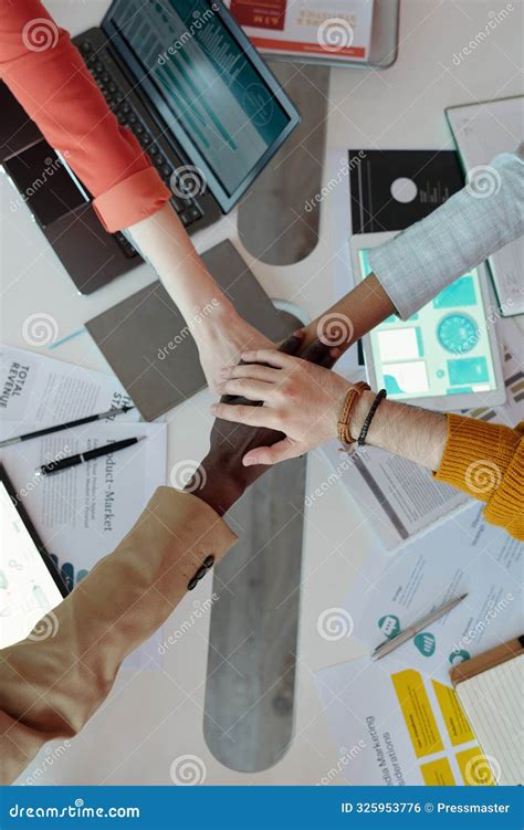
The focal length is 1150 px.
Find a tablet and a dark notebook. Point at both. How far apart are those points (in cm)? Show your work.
Tablet: pixel (436, 344), depth ≈ 142.8 cm
Dark notebook: pixel (168, 336), depth ≈ 142.4 cm
Gap in the image plane ≈ 33.2 cm
Depth gap = 142.8 − 142.4 = 0.4 cm
Straight-line distance = √(gap in the image plane² + depth gap²) = √(33.2² + 0.4²) = 33.2 cm
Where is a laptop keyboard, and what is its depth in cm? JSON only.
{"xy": [139, 130], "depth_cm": 144.7}
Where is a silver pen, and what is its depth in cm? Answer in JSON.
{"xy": [415, 628], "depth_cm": 140.4}
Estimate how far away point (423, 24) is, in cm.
151.0
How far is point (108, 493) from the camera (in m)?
1.407
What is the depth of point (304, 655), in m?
1.409
